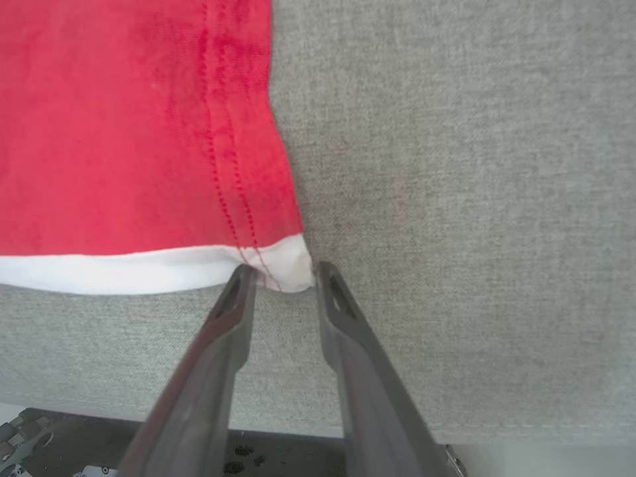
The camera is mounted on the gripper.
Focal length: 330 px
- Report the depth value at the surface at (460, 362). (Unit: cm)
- I'd estimate 10.5 cm.
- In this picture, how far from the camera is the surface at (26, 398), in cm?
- Roughly 14.1 cm.
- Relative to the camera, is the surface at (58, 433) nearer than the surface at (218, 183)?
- no
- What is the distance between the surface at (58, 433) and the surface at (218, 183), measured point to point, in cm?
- approx 45.3 cm
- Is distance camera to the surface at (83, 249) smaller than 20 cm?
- yes
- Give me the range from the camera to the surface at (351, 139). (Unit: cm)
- That's 9.3 cm.
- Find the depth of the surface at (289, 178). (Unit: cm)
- It's about 9.6 cm away.
